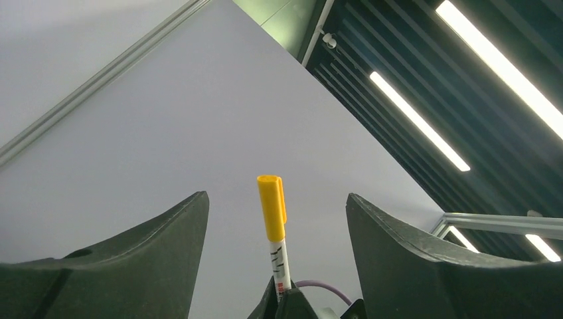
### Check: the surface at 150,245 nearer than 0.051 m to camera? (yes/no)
no

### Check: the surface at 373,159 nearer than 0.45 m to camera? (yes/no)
no

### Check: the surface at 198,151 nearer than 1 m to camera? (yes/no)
yes

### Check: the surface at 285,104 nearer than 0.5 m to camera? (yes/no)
no

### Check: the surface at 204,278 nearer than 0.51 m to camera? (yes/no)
no

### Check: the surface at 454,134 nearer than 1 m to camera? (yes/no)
no

